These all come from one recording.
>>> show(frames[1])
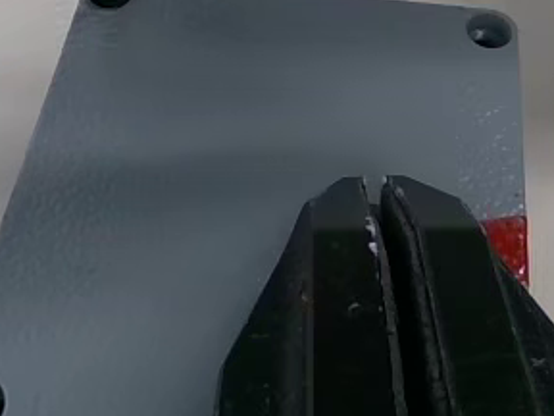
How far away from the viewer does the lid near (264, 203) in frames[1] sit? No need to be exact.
104 millimeters.

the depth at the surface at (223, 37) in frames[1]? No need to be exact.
117 millimeters.

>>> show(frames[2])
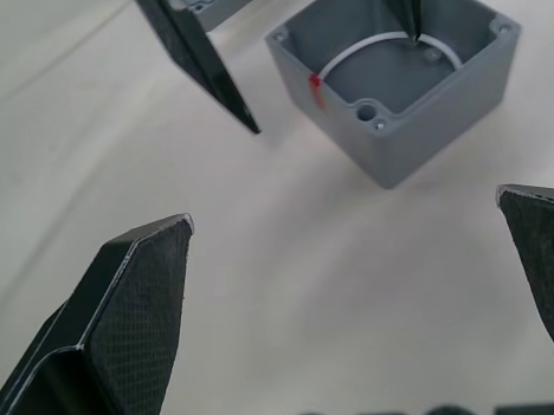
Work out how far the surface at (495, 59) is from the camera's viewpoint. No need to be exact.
167 millimeters.

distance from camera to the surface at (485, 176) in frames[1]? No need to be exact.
107 millimeters.

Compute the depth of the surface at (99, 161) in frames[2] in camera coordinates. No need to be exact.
239 millimeters.

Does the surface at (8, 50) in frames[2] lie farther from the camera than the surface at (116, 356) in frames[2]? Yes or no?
Yes.

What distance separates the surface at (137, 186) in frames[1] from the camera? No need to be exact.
106 millimeters.

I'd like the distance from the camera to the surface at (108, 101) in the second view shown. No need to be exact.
258 millimeters.

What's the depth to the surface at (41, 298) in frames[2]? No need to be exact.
211 millimeters.

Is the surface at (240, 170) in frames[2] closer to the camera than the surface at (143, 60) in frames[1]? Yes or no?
No.

